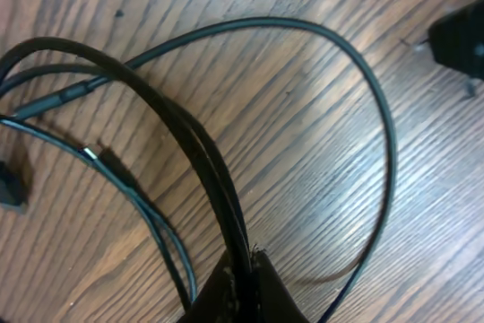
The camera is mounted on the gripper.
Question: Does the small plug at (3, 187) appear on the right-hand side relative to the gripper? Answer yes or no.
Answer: No

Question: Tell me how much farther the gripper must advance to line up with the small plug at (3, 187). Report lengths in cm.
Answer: 6.2 cm

